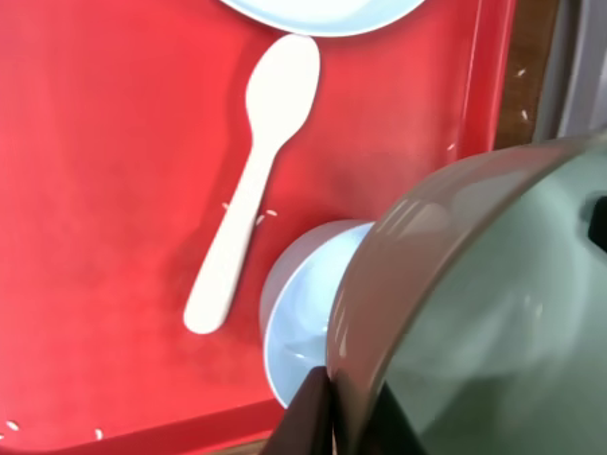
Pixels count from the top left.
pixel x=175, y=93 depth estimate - 8 in
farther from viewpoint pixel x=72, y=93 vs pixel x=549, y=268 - pixel x=72, y=93
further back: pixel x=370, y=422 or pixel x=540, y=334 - pixel x=540, y=334
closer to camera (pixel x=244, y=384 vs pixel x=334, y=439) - pixel x=334, y=439
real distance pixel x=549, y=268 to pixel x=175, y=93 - 7 in
